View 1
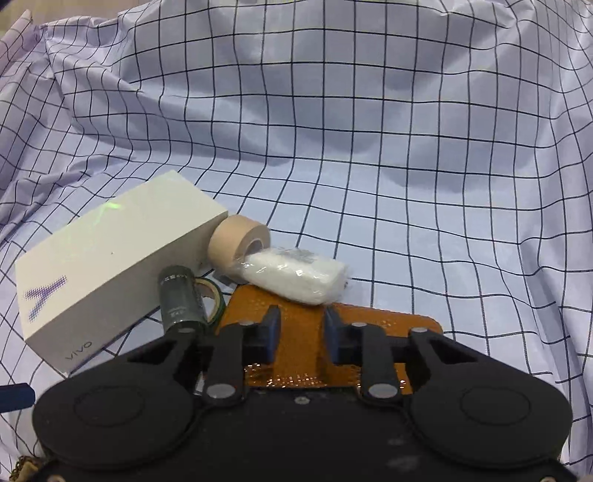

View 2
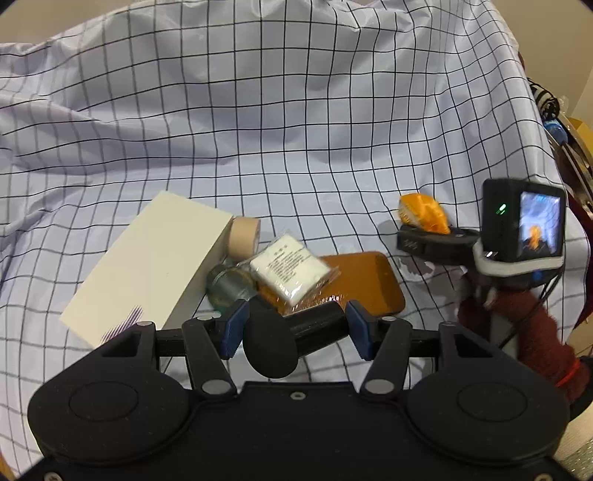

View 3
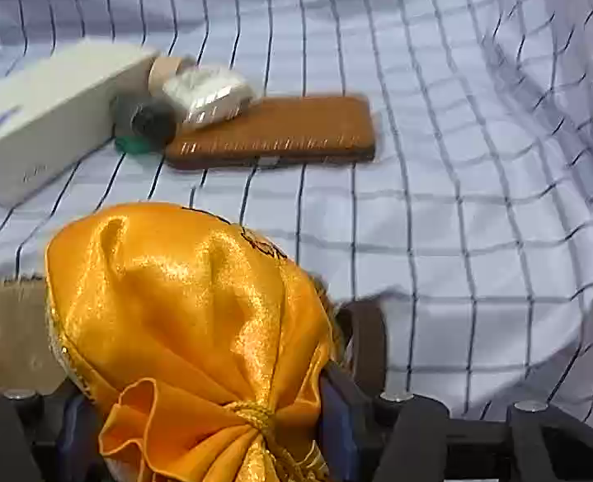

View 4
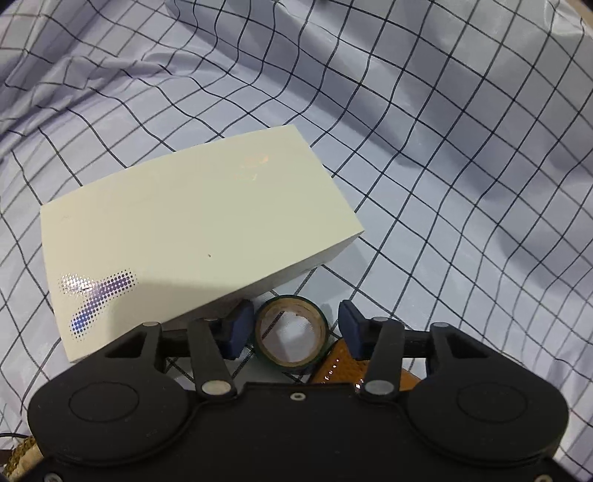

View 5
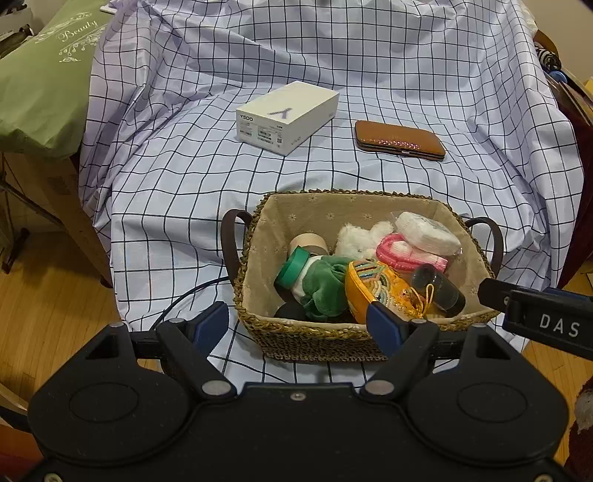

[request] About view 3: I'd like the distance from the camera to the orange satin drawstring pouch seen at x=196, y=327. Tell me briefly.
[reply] Looks like 108 millimeters.
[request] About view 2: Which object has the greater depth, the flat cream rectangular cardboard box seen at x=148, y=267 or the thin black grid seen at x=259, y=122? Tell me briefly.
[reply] The farther one is the thin black grid.
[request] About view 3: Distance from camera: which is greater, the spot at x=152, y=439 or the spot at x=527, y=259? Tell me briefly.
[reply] Probably the spot at x=527, y=259.
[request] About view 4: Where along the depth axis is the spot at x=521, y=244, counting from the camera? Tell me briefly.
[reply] The camera is 228 millimeters from the spot at x=521, y=244.
